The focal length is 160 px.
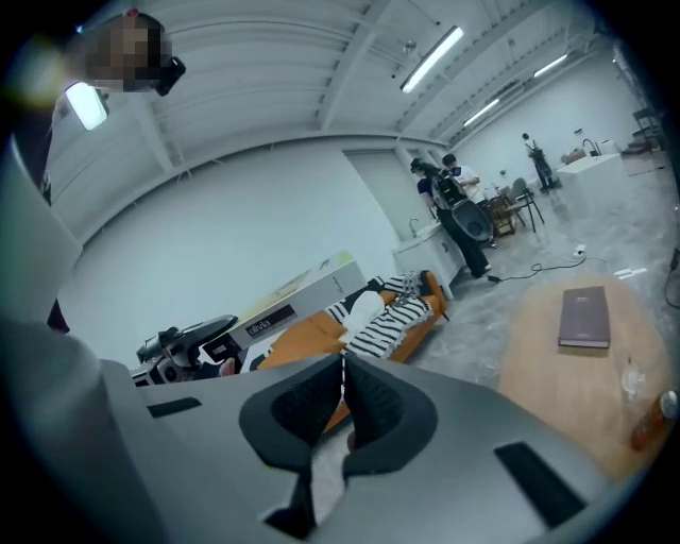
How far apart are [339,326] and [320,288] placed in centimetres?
124.1

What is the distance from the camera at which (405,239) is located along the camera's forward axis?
243.6 centimetres

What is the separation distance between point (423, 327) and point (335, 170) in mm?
2183

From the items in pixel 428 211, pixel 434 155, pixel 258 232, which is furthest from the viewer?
pixel 434 155

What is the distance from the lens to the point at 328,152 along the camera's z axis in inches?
80.02

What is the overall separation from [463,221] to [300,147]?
2.349m

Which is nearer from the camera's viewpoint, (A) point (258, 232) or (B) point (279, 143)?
(A) point (258, 232)

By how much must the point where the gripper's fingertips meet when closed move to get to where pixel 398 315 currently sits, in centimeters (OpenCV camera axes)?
(45.8, 28.9, 114.0)

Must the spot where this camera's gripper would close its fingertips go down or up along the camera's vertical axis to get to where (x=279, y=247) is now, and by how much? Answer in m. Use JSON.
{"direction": "up", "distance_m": 0.319}

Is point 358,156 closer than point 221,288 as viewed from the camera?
No

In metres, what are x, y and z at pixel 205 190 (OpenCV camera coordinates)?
(-1.512, -0.904, 1.309)

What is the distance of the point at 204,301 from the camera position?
118.7cm

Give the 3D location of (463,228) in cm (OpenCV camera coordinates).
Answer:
(139.3, -51.5, 156.9)

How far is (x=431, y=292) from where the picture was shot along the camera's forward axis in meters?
1.292

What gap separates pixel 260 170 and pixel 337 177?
990mm

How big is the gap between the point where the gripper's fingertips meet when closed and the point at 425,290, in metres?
1.429

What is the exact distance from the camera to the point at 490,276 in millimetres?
1485

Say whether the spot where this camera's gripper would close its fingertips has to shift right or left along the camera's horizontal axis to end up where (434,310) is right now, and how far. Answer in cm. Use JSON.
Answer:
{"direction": "right", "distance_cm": 75.5}

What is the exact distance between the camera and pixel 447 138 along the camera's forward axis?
3.414 meters

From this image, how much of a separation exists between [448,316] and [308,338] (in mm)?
1395

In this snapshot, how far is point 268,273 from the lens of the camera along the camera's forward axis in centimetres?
146.3

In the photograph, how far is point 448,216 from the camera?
171.2 cm

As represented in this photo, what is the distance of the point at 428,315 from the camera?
116.4 centimetres

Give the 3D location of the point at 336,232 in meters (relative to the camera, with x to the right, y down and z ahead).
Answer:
(-0.088, -0.479, 1.827)

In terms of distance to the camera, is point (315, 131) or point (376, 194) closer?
point (315, 131)

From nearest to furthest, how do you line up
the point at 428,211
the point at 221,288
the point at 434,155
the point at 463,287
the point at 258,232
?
the point at 221,288 < the point at 258,232 < the point at 463,287 < the point at 428,211 < the point at 434,155

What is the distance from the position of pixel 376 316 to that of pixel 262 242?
4.329 ft
